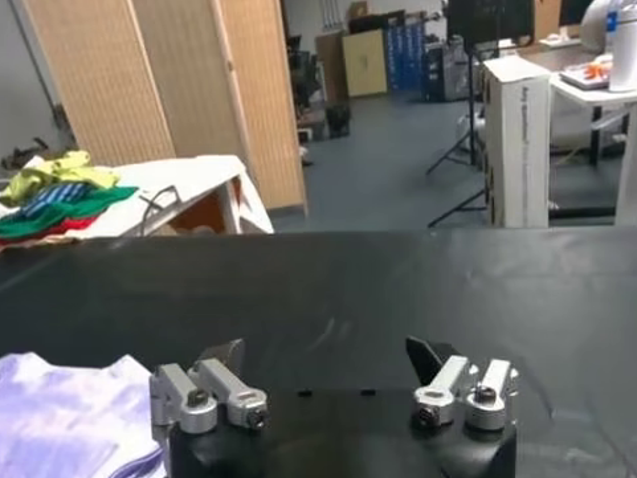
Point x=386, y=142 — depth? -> ~4.465 meters
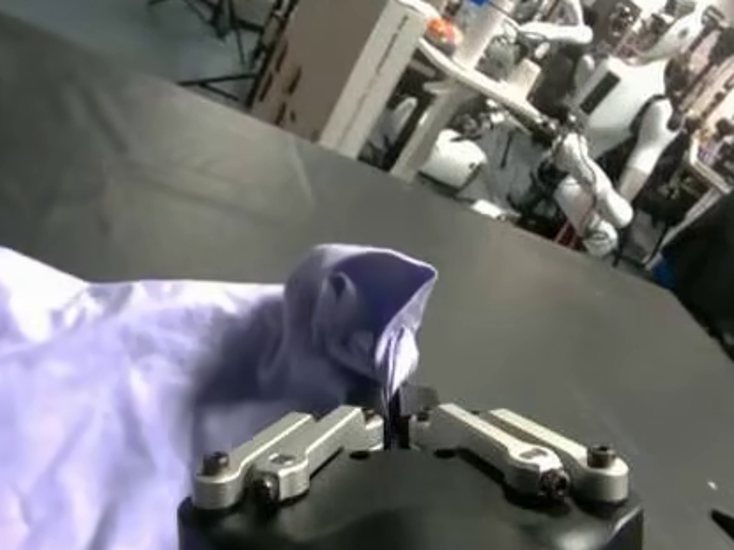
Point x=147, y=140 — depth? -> ~0.471 meters
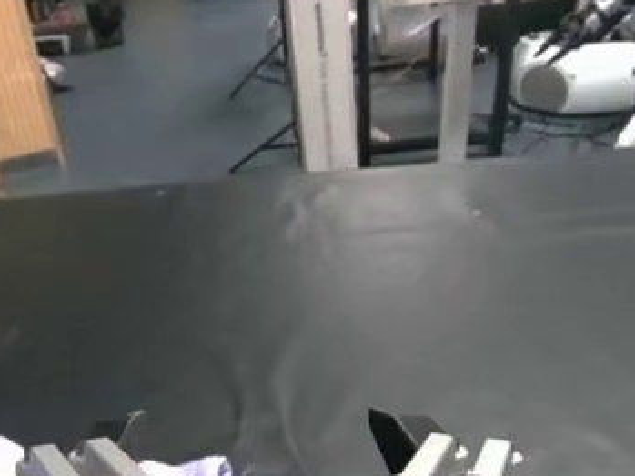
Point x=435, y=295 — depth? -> ~0.416 meters
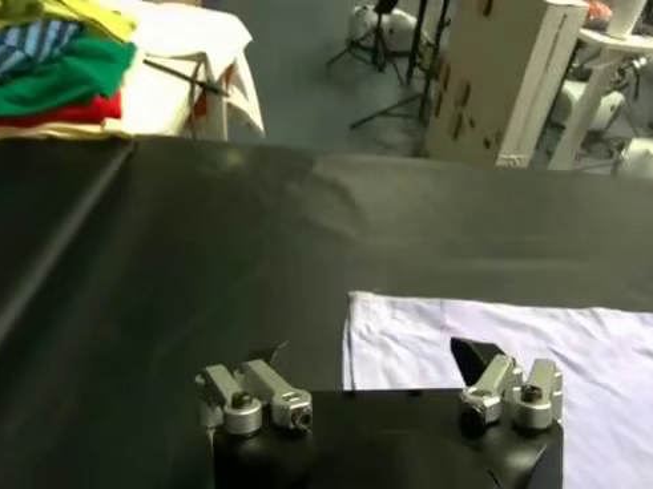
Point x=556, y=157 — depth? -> ~1.588 meters
